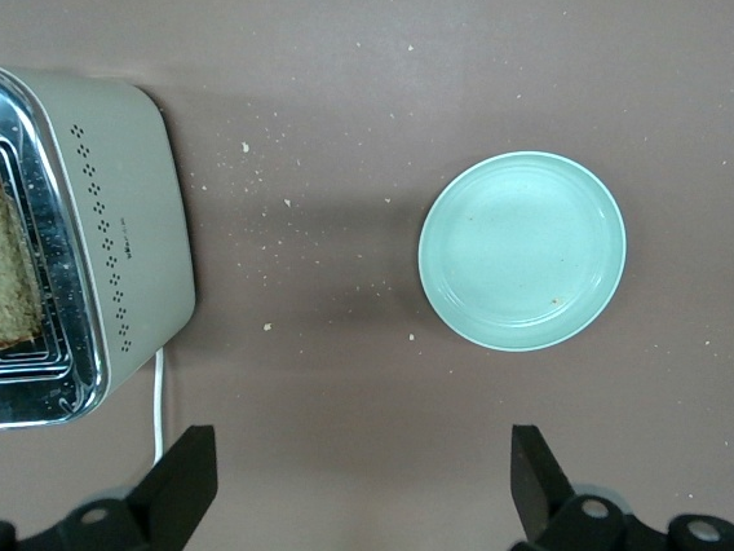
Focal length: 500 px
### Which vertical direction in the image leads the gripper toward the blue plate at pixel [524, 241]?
Up.

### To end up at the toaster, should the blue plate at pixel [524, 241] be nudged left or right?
Left.

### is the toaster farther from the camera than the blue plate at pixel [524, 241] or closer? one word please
Closer.

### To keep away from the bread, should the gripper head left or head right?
Right.

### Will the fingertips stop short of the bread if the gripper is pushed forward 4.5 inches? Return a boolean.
True

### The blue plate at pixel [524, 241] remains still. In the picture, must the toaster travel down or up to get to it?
Down.

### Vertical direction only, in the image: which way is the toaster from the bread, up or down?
Up.

